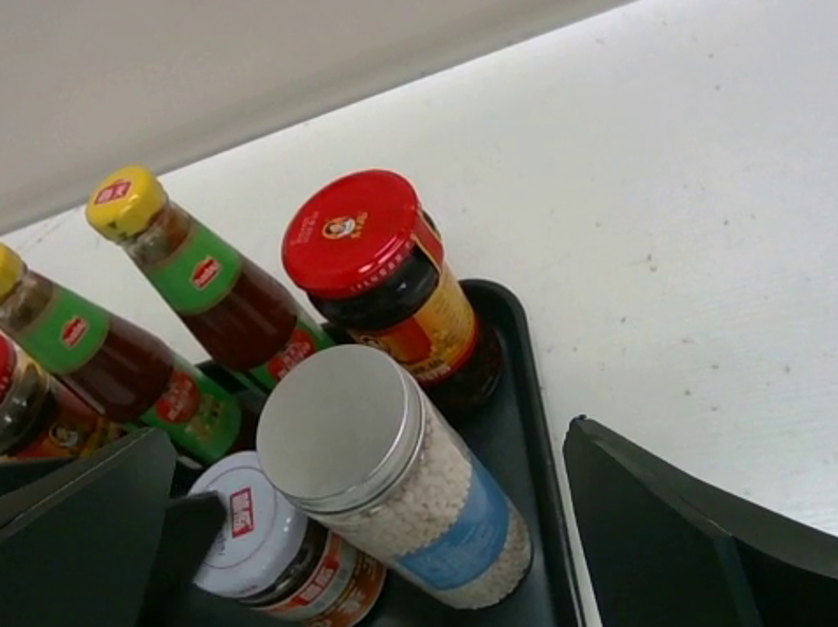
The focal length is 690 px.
Of the cylinder and the jar, nearest the camera position is the cylinder.
Edge to edge, the cylinder spans 5.5 centimetres.
